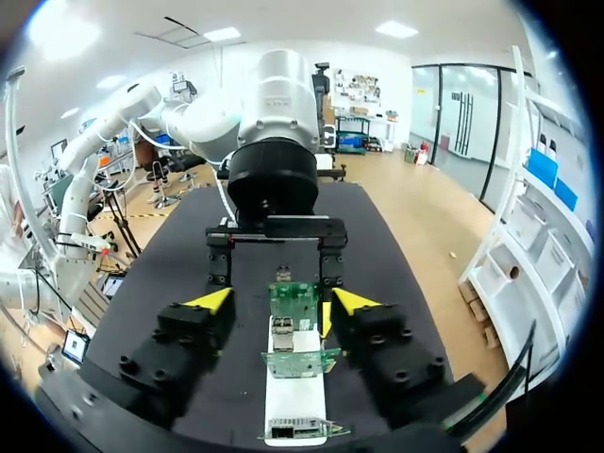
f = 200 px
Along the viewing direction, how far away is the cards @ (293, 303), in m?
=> Depth: 0.21 m.
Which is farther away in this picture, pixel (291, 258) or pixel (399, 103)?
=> Pixel (399, 103), by depth.
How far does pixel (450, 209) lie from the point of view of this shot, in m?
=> About 1.87 m.
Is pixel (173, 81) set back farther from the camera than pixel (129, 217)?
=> yes
